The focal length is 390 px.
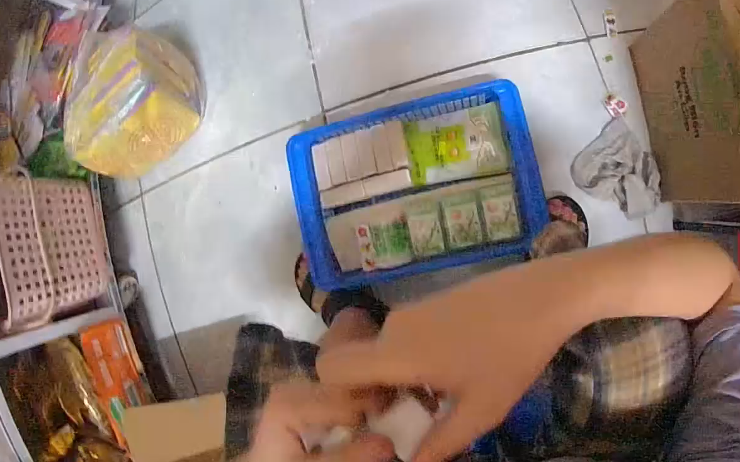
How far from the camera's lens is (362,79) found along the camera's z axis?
668 mm

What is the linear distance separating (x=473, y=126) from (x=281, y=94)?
376 mm

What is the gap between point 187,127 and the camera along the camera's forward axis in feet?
2.387

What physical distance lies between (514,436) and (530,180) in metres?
0.390

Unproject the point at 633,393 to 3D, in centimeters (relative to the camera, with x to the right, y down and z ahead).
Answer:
(15.3, 10.1, 17.6)

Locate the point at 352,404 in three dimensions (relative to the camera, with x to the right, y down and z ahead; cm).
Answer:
(-1.0, 7.7, 16.1)

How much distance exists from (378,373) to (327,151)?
20.36 inches

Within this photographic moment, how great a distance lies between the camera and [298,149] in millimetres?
614

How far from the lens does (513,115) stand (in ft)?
1.686

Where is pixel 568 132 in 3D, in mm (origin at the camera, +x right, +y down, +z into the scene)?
(328, -166, 570)

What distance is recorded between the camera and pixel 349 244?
0.637 metres

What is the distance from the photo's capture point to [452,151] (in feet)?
1.899

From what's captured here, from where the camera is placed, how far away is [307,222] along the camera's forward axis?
63.0 cm

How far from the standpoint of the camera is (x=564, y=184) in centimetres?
57.1

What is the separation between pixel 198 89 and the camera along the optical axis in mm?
726
